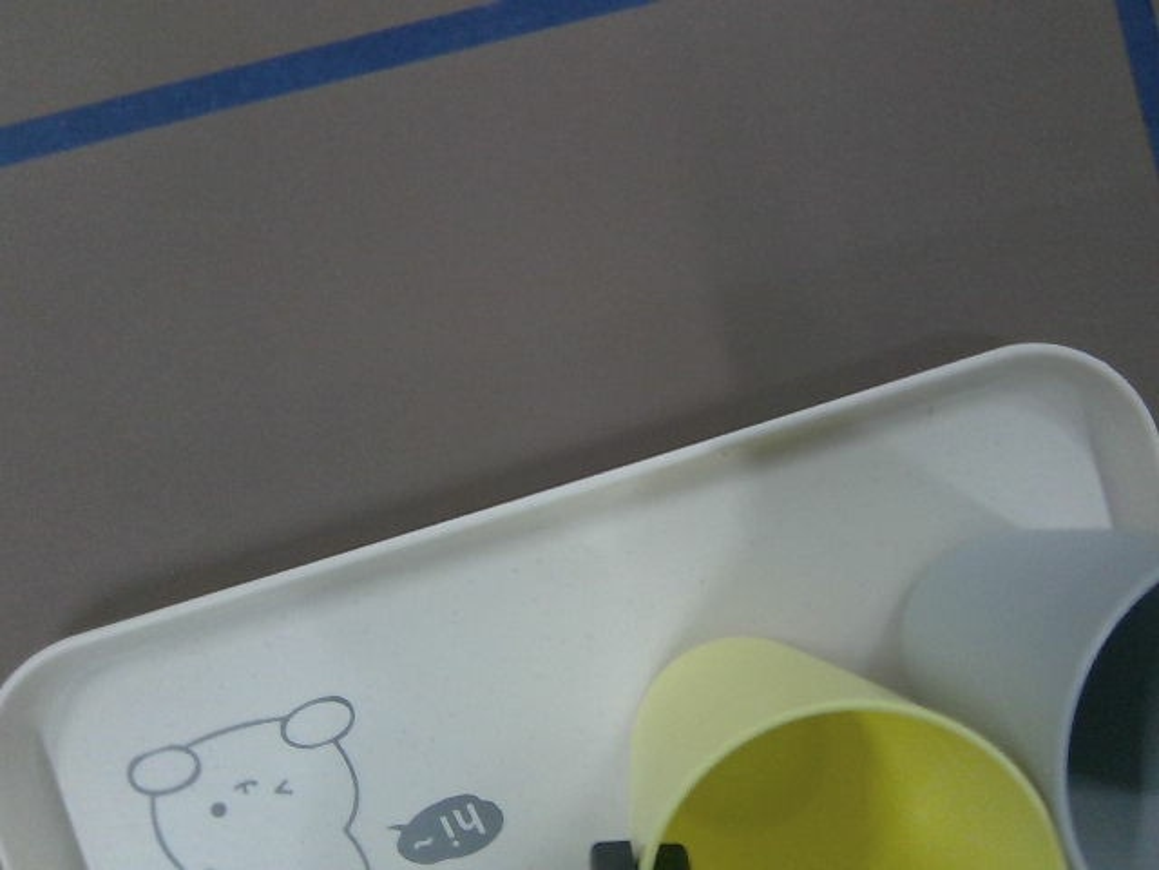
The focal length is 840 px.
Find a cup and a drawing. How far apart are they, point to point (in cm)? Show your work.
Cup: at (774, 760), depth ≈ 21.9 cm
Drawing: at (256, 796), depth ≈ 21.8 cm
Offset in the image plane ≈ 13.5 cm
Depth offset = 21.9 - 21.8 = 0.1 cm
Straight-line distance = √(offset in the image plane² + depth offset²) = √(13.5² + 0.1²) = 13.5 cm
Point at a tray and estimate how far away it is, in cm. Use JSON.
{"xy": [411, 698], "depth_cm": 21.9}
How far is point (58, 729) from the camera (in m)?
0.214
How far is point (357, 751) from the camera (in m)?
0.219
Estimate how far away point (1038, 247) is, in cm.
22.4
